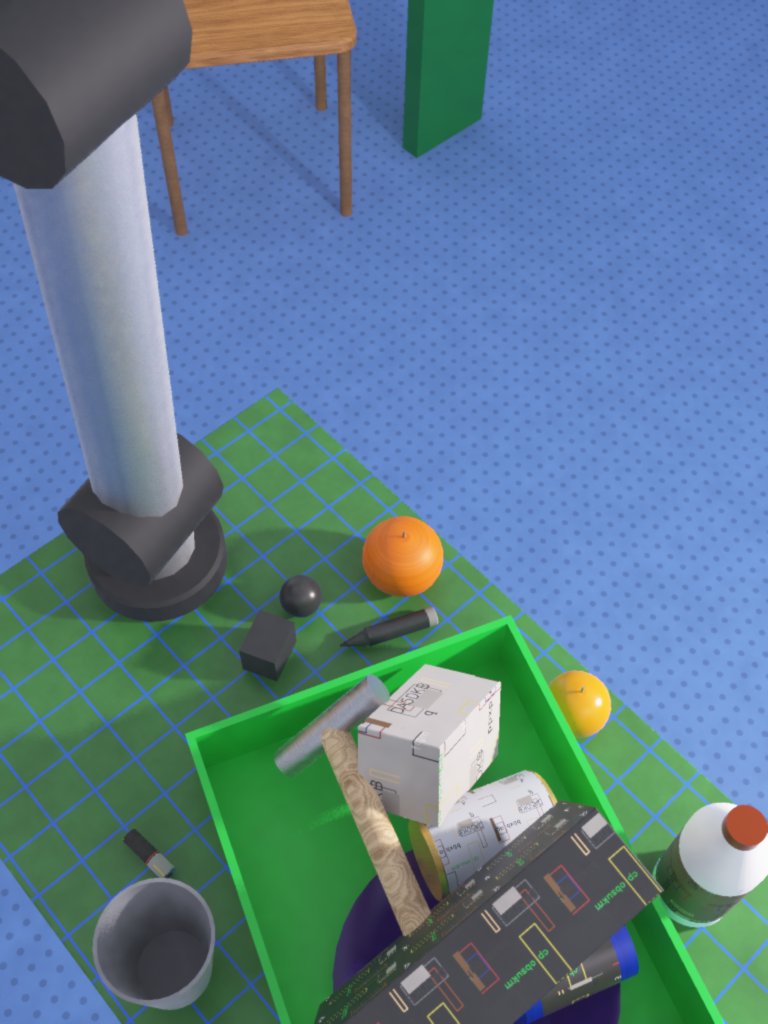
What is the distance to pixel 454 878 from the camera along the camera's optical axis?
0.877 meters

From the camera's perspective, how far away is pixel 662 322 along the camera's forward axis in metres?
2.481

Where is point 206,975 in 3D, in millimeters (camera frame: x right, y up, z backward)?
(-133, -348, -859)

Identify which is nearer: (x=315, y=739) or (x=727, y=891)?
(x=727, y=891)

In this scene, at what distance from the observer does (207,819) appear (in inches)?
38.87

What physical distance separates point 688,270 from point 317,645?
5.884ft

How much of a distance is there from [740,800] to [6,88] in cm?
169.2

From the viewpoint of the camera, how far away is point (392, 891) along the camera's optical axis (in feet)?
2.791

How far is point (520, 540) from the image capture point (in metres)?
2.174

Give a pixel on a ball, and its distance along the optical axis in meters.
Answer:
[300, 596], 1.064 meters

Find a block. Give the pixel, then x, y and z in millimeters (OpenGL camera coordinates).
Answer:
(268, 645), at (-104, -121, -1035)

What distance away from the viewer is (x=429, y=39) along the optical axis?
2.495 m

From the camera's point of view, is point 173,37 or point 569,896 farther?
point 569,896

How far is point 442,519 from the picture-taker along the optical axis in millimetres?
2197

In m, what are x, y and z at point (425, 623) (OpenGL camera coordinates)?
(0.039, -0.105, -1.077)

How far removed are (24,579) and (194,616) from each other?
0.567 ft

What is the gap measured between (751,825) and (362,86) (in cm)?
247.2

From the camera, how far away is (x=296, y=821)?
984mm

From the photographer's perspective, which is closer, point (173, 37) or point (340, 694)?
point (173, 37)
